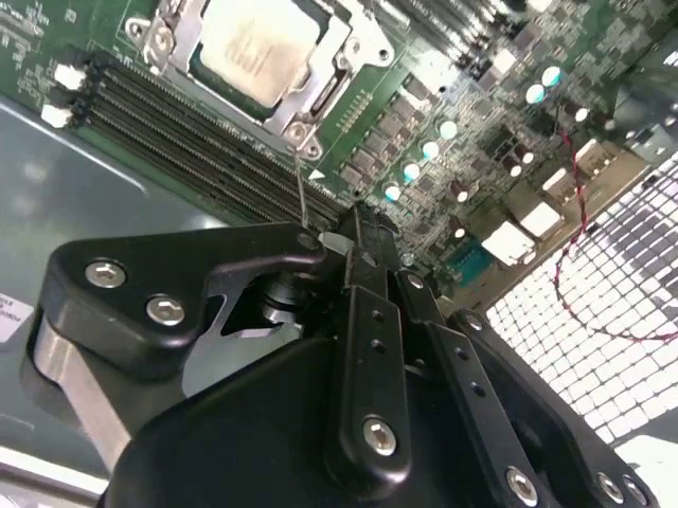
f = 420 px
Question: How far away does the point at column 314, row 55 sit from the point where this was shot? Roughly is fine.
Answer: 181 mm

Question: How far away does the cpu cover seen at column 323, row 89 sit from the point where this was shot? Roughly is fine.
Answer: 191 mm

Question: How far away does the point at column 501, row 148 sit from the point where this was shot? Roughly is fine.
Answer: 205 mm

